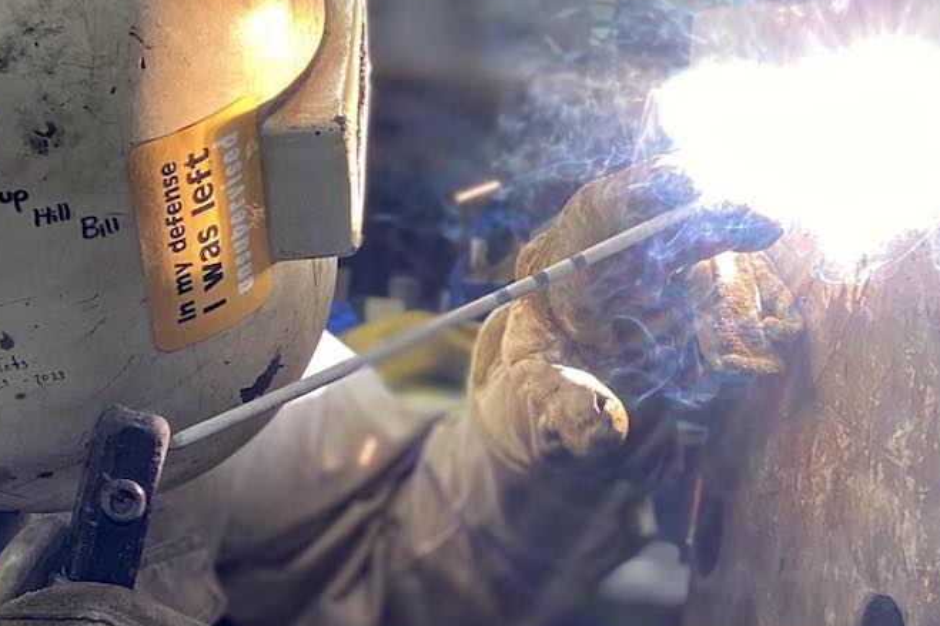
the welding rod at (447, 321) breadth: 0.4 centimeters
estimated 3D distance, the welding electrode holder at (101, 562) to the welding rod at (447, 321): 15.8 centimeters
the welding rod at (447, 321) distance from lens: 104.9 centimeters
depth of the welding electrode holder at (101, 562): 100.0 centimeters
